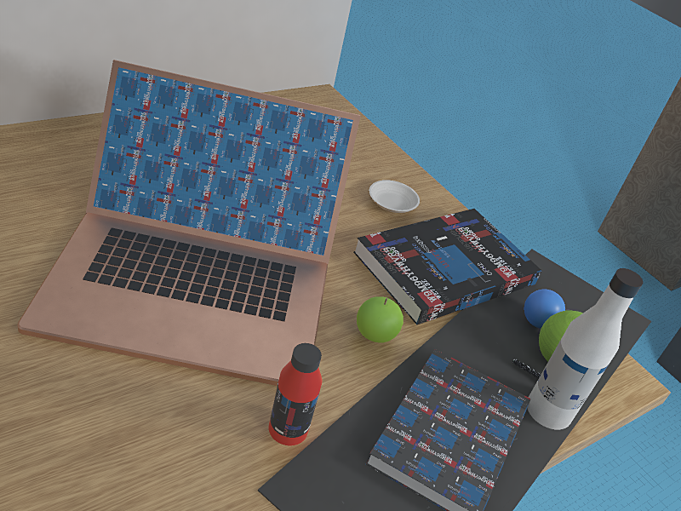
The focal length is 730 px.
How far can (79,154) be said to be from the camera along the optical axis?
1157 mm

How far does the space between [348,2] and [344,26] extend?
0.048 m

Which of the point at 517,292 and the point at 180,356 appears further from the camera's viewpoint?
the point at 517,292

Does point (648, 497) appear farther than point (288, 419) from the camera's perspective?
Yes

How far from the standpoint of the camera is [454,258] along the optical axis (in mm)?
1094

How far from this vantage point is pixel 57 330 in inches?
34.05

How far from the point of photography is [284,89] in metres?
1.456

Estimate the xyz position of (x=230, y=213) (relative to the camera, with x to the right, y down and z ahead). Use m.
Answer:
(-0.157, -0.060, 1.043)

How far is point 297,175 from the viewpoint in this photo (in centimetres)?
104.0

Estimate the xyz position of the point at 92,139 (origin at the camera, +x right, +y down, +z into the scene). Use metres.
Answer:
(-0.405, -0.190, 1.196)

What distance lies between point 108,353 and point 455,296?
1.536 feet

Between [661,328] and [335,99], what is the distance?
1.676 meters

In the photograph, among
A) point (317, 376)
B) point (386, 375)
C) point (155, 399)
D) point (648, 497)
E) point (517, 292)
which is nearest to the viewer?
point (317, 376)

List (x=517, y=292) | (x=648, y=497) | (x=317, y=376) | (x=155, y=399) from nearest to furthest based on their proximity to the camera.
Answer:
(x=317, y=376)
(x=155, y=399)
(x=517, y=292)
(x=648, y=497)

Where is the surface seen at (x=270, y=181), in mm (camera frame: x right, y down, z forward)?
(-100, -105, 1039)

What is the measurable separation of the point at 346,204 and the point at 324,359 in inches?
13.60

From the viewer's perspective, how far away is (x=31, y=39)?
111.5 cm

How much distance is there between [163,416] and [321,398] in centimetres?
18.7

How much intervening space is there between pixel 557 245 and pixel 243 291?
6.852 feet

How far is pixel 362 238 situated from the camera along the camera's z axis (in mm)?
1087

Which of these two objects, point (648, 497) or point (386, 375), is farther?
point (648, 497)

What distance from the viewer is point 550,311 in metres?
1.017

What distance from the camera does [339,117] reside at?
1032mm
